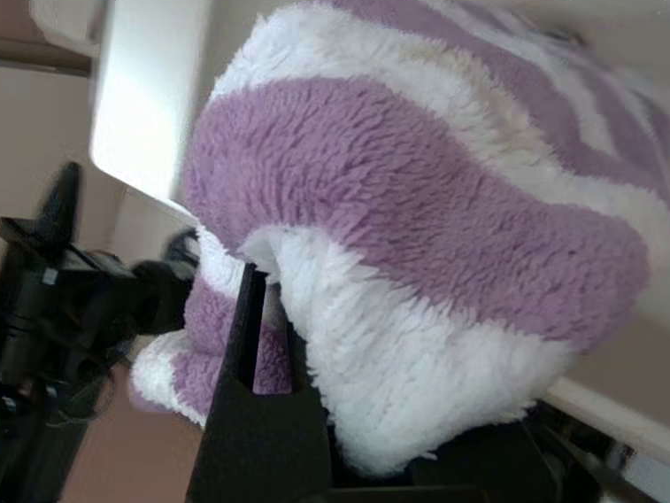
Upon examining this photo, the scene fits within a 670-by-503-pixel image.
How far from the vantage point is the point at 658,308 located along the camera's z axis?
0.442m

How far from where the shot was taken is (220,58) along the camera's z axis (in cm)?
54.7

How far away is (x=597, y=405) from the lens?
45.3 centimetres

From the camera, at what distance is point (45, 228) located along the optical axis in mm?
392

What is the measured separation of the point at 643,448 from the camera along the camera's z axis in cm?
43.4

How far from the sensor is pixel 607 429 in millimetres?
449

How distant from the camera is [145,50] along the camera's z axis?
2.203 ft

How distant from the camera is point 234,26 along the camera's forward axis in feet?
1.815
